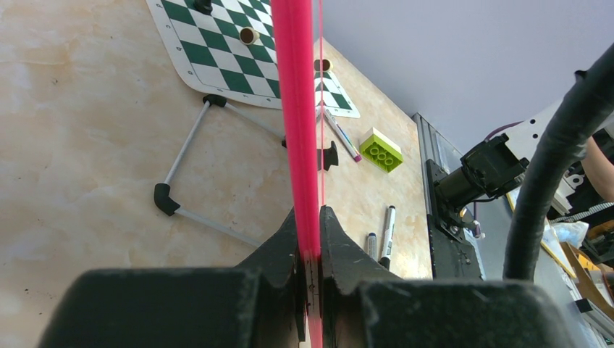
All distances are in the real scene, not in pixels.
est. distance point (439, 236) to point (150, 73): 45 cm
camera proximity point (150, 73) vs point (439, 236): point (150, 73)
distance camera to point (127, 16): 33 cm
point-to-point distance point (150, 229)–point (127, 16): 25 cm
point (500, 211) camera depth: 78 cm
